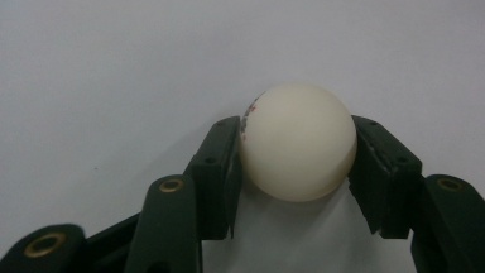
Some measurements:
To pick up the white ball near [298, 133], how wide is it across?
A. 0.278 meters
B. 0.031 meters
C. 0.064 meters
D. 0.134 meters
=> B
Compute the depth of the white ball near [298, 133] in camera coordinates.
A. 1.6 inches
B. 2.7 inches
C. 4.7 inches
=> B
